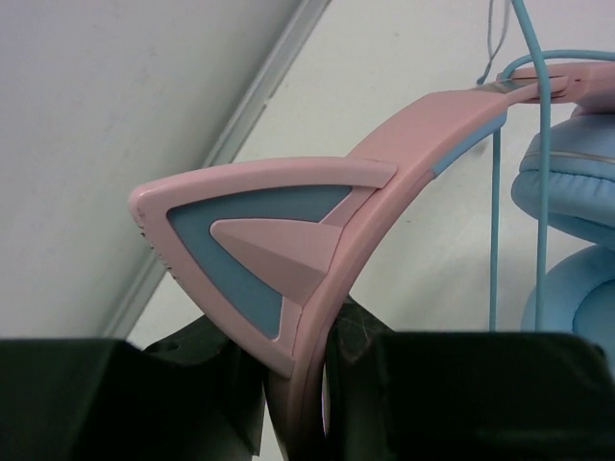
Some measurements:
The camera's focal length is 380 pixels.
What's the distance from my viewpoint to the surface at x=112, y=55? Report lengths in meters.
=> 0.407 meters
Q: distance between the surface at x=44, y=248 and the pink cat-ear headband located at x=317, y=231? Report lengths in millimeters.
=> 508 millimeters
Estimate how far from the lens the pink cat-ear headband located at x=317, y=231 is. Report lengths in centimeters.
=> 7.9 centimeters
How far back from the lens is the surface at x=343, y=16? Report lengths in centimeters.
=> 49.8 centimeters
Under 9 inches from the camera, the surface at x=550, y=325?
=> Yep
